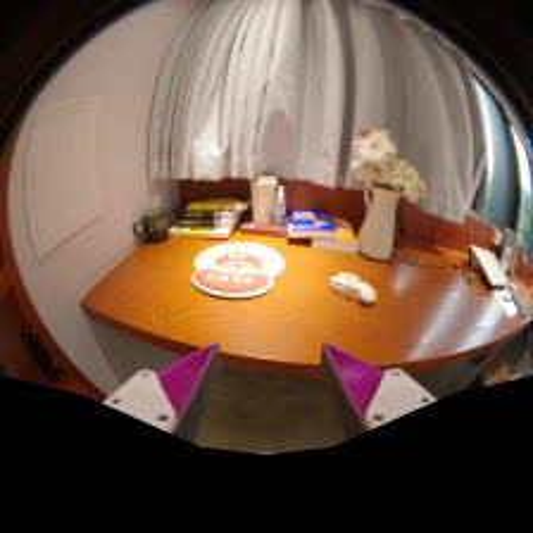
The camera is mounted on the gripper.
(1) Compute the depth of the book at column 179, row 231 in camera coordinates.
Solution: About 64.9 cm.
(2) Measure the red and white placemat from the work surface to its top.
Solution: About 2.0 cm.
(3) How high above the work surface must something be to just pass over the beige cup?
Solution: About 17.9 cm.
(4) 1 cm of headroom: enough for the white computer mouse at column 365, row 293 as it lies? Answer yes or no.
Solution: No.
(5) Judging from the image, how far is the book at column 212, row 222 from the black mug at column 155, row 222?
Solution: About 18.9 cm.
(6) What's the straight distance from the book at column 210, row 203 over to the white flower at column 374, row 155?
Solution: About 53.9 cm.
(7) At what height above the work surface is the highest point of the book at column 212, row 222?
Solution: About 5.3 cm.
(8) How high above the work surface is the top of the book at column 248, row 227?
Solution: About 2.7 cm.
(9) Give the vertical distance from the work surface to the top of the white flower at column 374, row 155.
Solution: About 36.2 cm.
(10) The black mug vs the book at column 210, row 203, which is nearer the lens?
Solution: The black mug.
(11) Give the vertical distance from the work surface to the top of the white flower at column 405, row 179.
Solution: About 29.7 cm.
